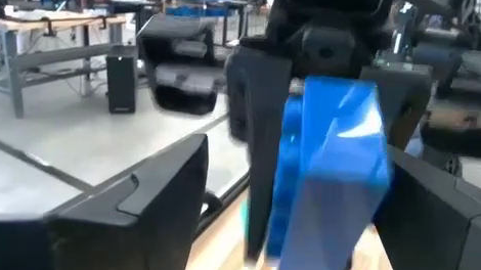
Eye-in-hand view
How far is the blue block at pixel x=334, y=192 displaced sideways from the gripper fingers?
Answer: right 0.008 metres
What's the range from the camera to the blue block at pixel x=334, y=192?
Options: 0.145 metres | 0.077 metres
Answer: 0.077 metres
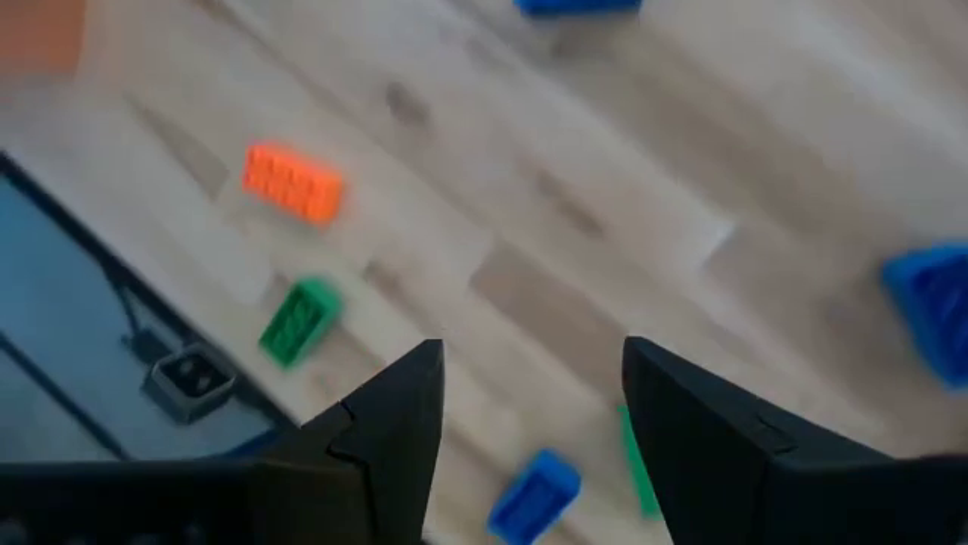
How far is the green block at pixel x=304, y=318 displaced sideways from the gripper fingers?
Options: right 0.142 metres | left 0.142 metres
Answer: left 0.142 metres
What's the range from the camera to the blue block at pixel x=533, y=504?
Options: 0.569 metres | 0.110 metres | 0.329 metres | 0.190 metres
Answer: 0.329 metres
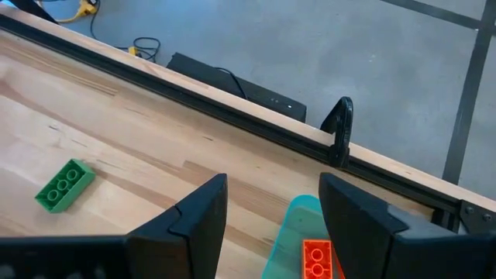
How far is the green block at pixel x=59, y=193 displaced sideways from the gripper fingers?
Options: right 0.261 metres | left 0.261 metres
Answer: left 0.261 metres
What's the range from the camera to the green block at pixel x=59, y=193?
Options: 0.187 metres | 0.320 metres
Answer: 0.320 metres
